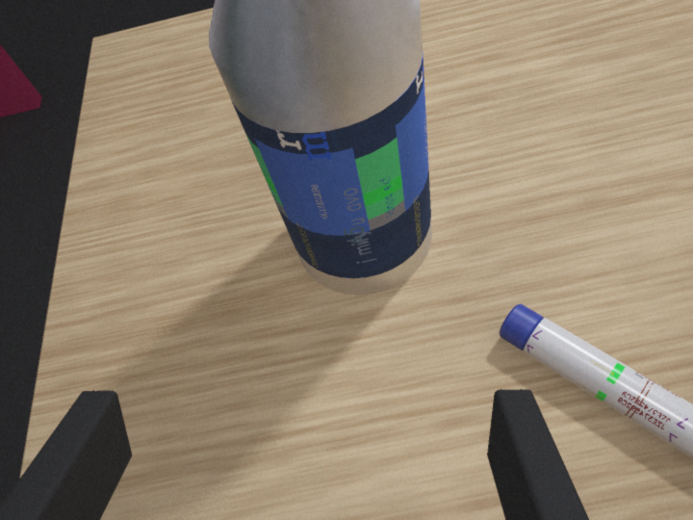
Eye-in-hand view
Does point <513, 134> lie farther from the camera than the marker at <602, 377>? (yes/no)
yes
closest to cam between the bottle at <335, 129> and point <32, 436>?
the bottle at <335, 129>
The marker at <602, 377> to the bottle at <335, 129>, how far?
0.129 m
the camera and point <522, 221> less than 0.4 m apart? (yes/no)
yes
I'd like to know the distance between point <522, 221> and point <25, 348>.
1.414 m
